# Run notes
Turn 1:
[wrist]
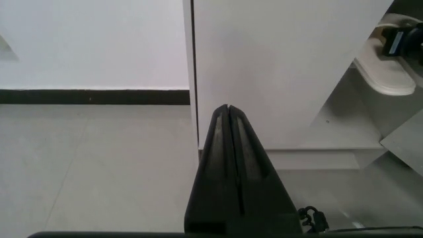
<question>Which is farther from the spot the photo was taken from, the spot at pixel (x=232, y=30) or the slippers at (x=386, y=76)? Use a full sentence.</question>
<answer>Depth comparison of the spot at pixel (x=232, y=30) and the slippers at (x=386, y=76): the farther is the slippers at (x=386, y=76).</answer>
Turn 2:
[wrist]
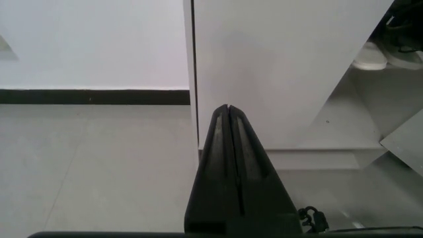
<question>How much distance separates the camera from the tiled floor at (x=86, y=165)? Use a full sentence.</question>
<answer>The camera sees the tiled floor at (x=86, y=165) at a depth of 57.7 cm.</answer>
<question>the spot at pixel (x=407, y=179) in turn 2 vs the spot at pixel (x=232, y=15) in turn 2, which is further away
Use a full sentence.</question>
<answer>Looking at the spot at pixel (x=407, y=179) in turn 2 and the spot at pixel (x=232, y=15) in turn 2, the one further back is the spot at pixel (x=407, y=179) in turn 2.</answer>
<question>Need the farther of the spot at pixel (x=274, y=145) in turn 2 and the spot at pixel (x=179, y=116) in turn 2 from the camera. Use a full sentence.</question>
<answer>Between the spot at pixel (x=274, y=145) in turn 2 and the spot at pixel (x=179, y=116) in turn 2, the one lying at greater depth is the spot at pixel (x=179, y=116) in turn 2.</answer>
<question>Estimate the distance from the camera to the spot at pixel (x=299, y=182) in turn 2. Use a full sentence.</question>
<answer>The distance between the lens and the spot at pixel (x=299, y=182) in turn 2 is 57.5 cm.</answer>
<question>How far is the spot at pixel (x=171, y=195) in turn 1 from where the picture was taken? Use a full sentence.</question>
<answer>The spot at pixel (x=171, y=195) in turn 1 has a depth from the camera of 53.8 cm.</answer>
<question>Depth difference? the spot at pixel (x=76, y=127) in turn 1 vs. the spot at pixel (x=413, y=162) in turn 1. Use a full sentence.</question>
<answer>Relative to the camera, the spot at pixel (x=76, y=127) in turn 1 is deeper than the spot at pixel (x=413, y=162) in turn 1 by 19.5 cm.</answer>
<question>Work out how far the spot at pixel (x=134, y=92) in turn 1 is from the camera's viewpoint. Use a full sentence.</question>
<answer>Seen from the camera, the spot at pixel (x=134, y=92) in turn 1 lies at a depth of 65.3 cm.</answer>
